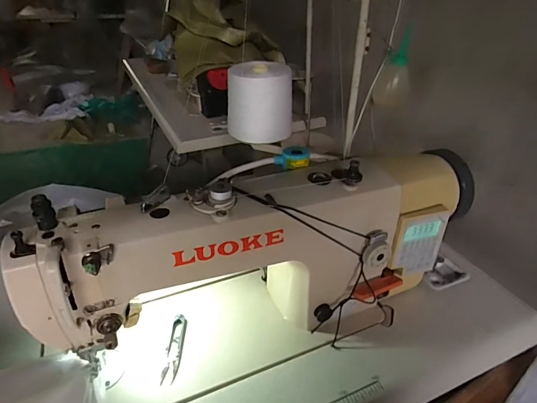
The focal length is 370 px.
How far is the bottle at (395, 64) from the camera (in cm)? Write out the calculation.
Edge pixels: (409, 26), (376, 105)
True span ≈ 17.2 cm
Span in pixels = √((409 - 376)² + (105 - 26)²) = 86 px
Depth = focal length · true span / span in pixels = 370 · 17.2 / 86 = 74.0 cm
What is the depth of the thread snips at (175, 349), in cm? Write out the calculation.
Edge pixels: (183, 315), (170, 384)
True span ≈ 9.5 cm
Span in pixels = √((183 - 170)² + (384 - 315)²) = 70 px
Depth = focal length · true span / span in pixels = 370 · 9.5 / 70 = 50.2 cm
